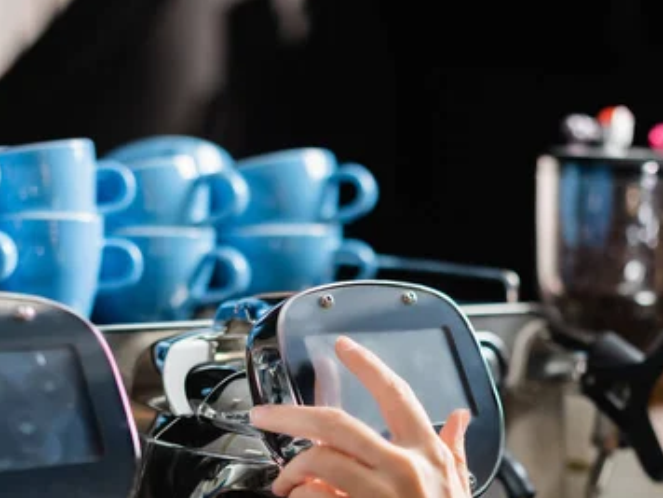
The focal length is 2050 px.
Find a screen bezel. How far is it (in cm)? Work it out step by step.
Location: (395, 318)
Opposite edges: (298, 293), (501, 409)
Size in pixels = √((501 − 298)² + (409 − 293)²) = 234 px
Real size ≈ 12.6 cm
Depth = focal length × real size ÷ size in pixels = 2050 × 12.6 ÷ 234 = 110.4 cm
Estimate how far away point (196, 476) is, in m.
1.159
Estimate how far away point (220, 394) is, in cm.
112.3
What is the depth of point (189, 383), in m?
1.141
